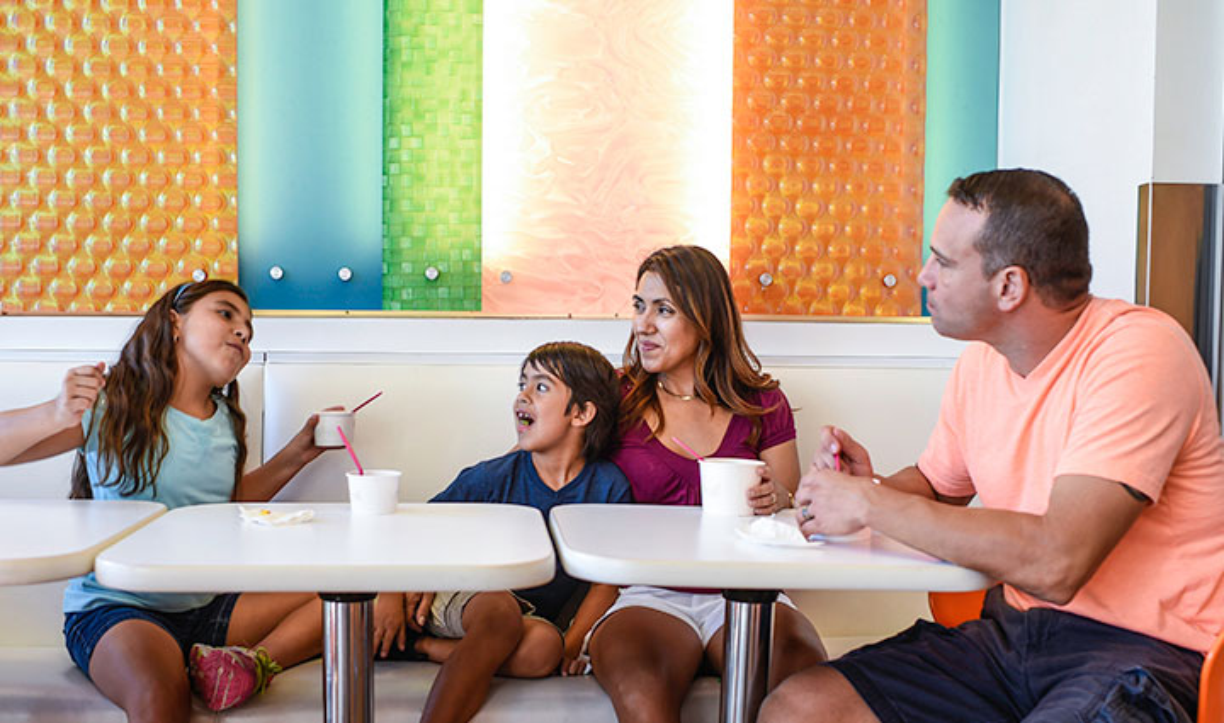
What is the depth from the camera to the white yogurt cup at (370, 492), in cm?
167.7
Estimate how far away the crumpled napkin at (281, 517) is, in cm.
157.6
